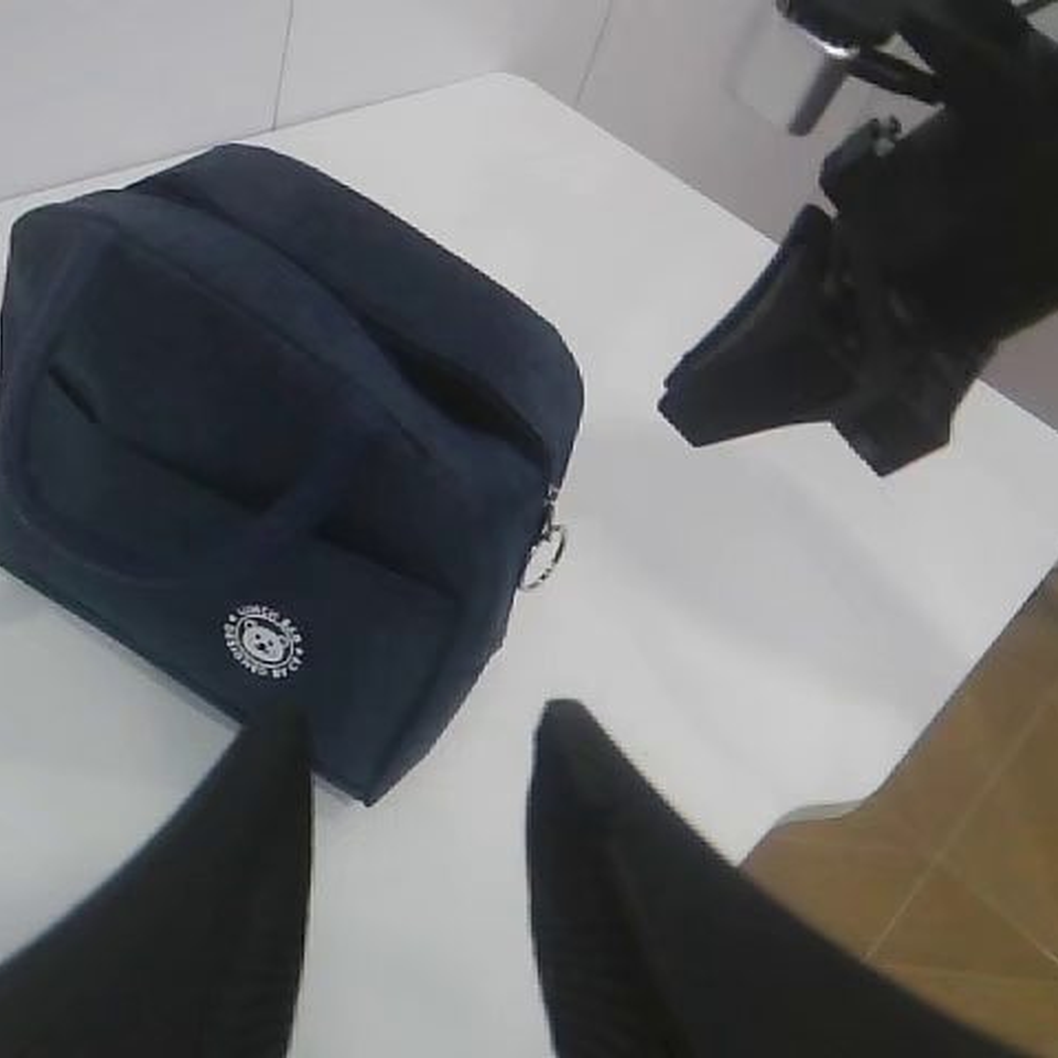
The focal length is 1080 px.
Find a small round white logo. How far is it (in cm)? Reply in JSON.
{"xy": [261, 638], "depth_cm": 40.1}
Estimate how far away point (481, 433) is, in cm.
35.0
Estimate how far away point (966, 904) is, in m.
1.25
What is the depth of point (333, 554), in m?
0.36
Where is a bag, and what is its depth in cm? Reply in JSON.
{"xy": [285, 430], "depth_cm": 34.4}
